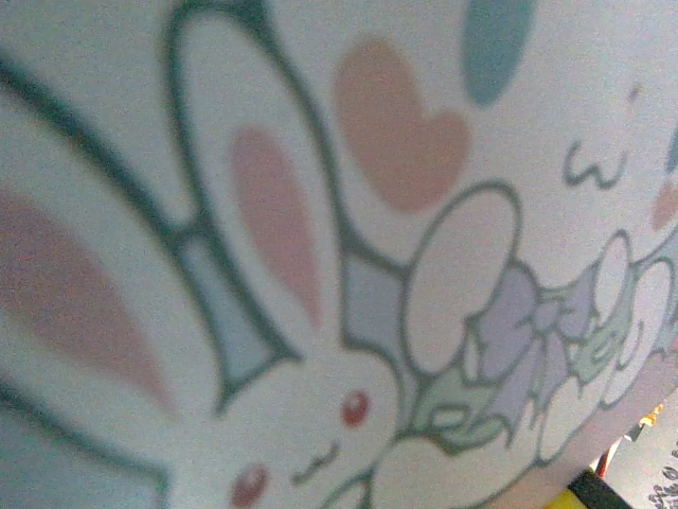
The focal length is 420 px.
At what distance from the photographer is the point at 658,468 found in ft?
1.604
